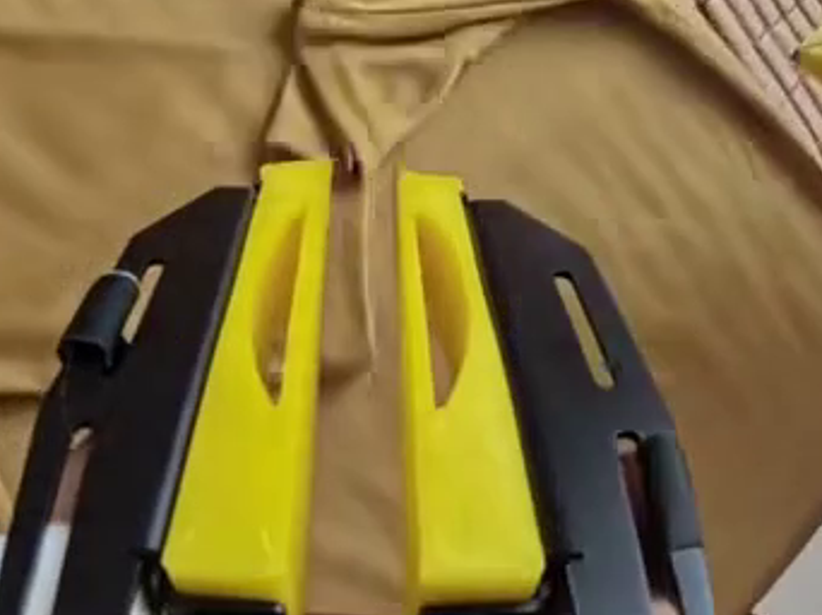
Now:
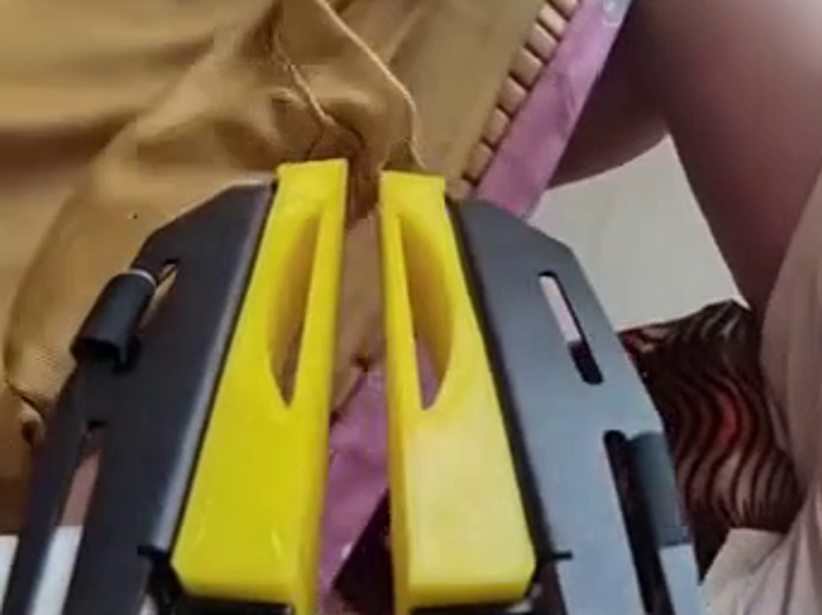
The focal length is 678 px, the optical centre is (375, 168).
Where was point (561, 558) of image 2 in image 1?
on the gripper
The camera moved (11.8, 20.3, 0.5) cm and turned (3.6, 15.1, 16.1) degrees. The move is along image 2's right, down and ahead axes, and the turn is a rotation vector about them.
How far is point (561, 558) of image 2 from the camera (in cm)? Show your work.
In image 1: it moves with the camera, so can't triangulate
Depth by eye ≈ 6.2 cm
